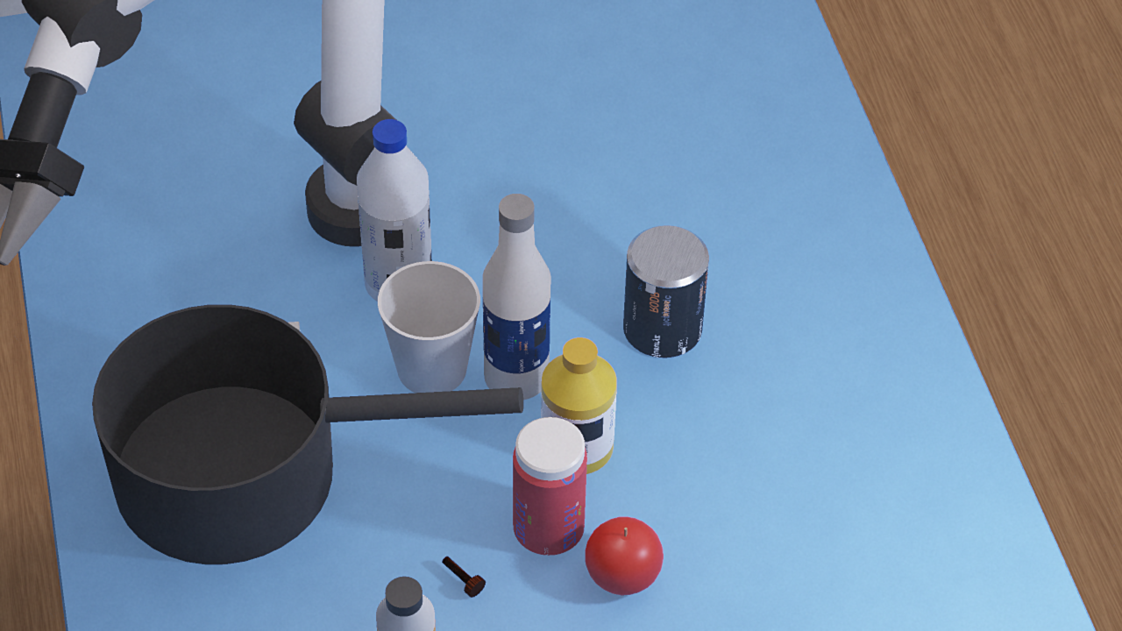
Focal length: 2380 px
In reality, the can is 7 centimeters wide.
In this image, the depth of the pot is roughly 214 centimeters.
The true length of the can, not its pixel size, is 13 centimeters.
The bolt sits 203 centimeters from the camera.
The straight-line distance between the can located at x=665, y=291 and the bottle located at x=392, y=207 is 26 centimeters.
